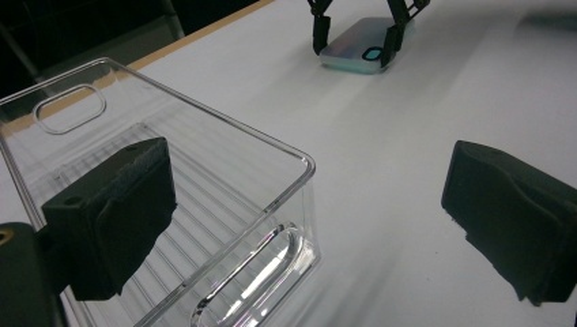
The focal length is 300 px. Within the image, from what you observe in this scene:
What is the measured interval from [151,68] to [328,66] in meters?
0.261

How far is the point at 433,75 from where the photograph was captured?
0.992ft

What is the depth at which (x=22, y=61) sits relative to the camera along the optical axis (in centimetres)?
125.3

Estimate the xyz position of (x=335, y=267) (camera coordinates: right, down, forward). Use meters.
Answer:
(0.027, 0.060, 0.169)

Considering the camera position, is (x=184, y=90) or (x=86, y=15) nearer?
(x=184, y=90)

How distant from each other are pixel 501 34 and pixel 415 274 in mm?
335

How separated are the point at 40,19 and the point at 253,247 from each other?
1943 mm

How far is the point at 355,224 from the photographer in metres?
0.188

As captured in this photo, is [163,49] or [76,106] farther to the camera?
[163,49]

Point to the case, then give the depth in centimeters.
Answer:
[357,52], 33.7 centimeters

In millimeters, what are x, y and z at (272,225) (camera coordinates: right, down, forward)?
(-6, 25, 120)

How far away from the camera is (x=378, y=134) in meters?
0.248

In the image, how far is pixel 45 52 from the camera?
145.8cm

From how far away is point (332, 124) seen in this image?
0.876ft

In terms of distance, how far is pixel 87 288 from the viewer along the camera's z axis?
0.065m

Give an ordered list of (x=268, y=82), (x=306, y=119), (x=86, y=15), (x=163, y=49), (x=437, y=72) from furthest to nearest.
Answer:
(x=86, y=15) → (x=163, y=49) → (x=268, y=82) → (x=437, y=72) → (x=306, y=119)

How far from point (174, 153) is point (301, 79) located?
16.2cm

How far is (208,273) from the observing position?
102mm
